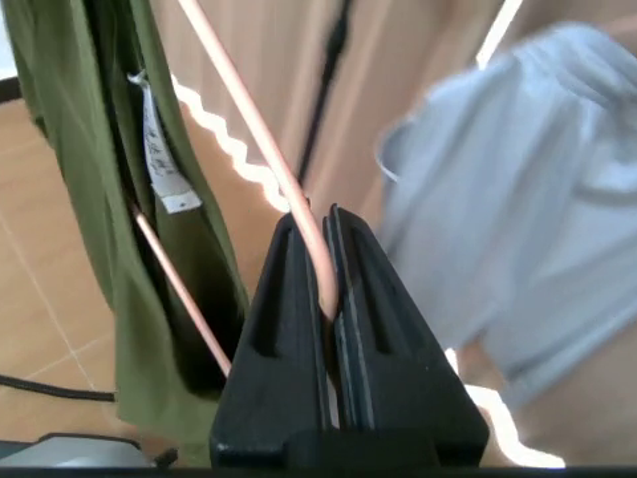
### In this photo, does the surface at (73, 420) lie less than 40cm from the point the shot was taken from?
no

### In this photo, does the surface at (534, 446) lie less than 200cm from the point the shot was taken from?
yes

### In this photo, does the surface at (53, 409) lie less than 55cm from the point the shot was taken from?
no

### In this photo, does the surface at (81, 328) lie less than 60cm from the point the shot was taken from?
no

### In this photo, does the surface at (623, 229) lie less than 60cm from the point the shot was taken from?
yes

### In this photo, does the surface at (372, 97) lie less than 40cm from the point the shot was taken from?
no

